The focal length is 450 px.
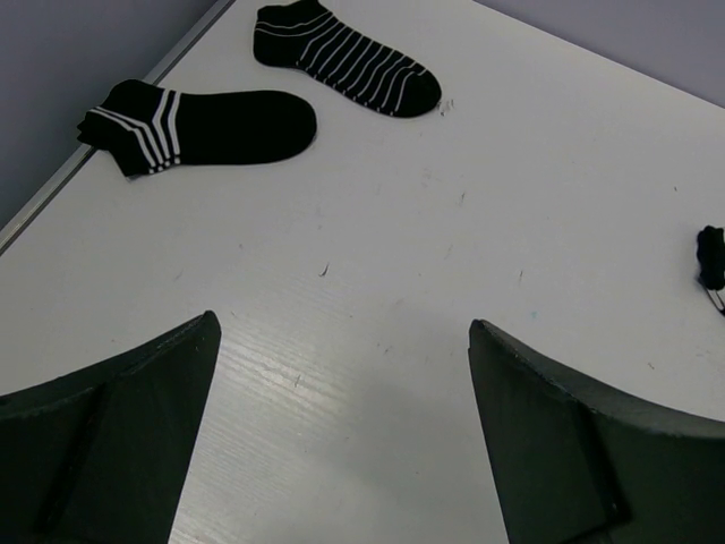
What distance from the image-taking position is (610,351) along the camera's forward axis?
358 mm

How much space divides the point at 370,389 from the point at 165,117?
0.288 metres

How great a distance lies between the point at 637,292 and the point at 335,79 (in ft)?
1.103

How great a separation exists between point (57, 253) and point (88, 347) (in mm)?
81

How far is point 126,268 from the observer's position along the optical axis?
335 mm

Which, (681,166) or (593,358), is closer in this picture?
(593,358)

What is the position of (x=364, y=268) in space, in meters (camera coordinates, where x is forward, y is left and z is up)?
(0.360, -0.003, 0.006)

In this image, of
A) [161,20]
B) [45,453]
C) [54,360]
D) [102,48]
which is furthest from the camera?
[161,20]

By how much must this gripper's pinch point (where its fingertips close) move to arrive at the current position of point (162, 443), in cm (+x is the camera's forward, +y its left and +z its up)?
(-4.2, 4.3, -2.4)

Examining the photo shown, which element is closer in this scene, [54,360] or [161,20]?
[54,360]

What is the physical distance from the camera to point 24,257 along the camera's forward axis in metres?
0.329

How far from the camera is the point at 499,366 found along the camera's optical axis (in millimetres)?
116

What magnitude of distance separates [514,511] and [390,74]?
41.3 centimetres

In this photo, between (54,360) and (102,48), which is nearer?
(54,360)

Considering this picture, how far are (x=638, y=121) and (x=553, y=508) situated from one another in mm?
503

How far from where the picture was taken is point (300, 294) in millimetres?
344

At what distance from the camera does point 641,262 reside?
0.396 meters

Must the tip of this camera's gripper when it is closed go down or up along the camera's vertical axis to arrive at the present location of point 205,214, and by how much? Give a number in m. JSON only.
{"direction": "up", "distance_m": 0.067}

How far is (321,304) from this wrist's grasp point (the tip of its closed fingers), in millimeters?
195

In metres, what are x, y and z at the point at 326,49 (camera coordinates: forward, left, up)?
(0.436, 0.034, 0.223)

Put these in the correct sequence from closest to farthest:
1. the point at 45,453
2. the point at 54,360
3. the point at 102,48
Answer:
the point at 45,453
the point at 54,360
the point at 102,48

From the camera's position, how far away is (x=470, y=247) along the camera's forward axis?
0.379 m

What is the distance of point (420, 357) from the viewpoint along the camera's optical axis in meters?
0.337

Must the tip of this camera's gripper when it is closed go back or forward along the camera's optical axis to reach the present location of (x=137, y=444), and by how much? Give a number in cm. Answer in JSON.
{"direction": "back", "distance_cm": 5.3}

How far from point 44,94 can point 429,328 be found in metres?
0.358

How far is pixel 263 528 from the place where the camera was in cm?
28.1

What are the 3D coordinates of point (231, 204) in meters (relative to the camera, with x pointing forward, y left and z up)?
(0.367, 0.107, 0.058)
